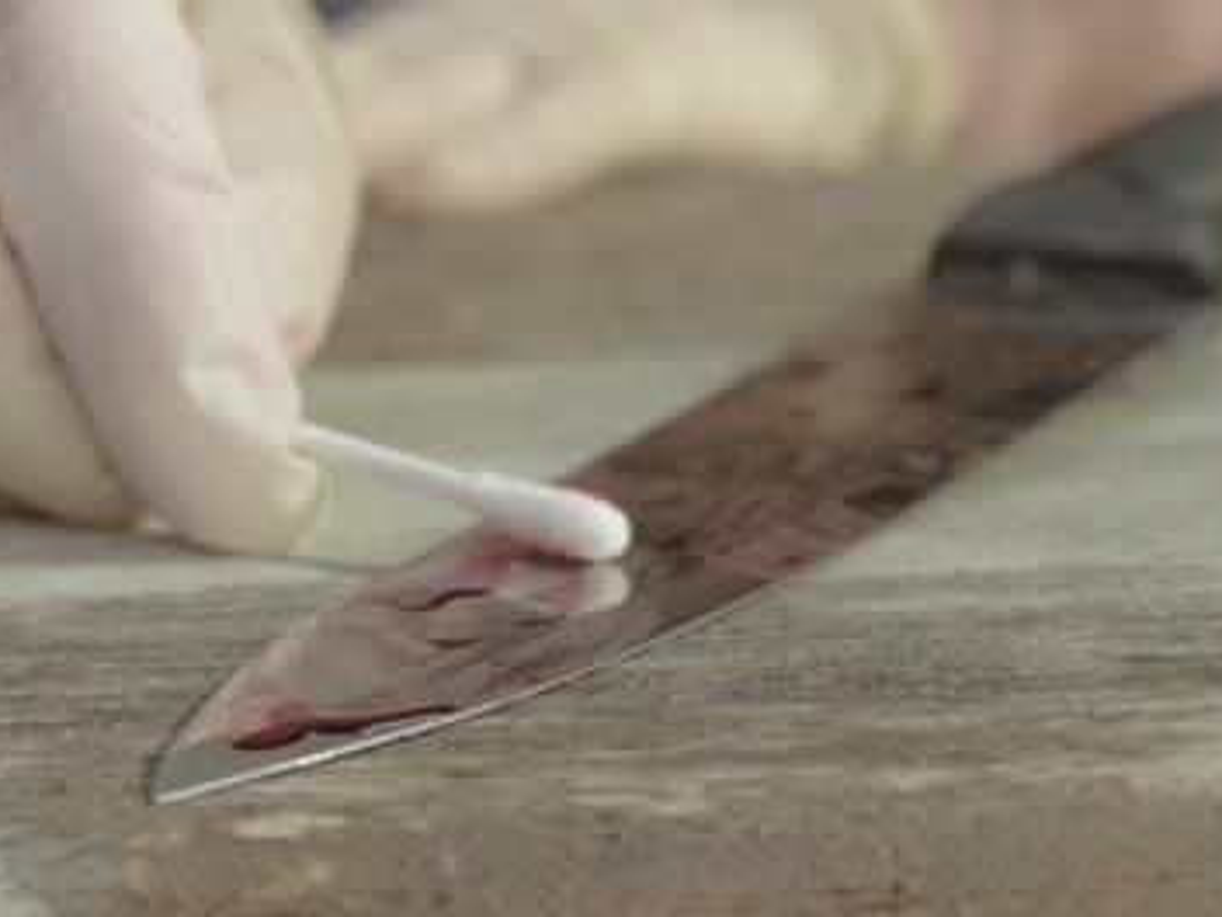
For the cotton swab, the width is 0.004 m.
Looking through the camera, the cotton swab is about 0.393 m away.
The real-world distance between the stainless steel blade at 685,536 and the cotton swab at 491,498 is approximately 0.020 m.
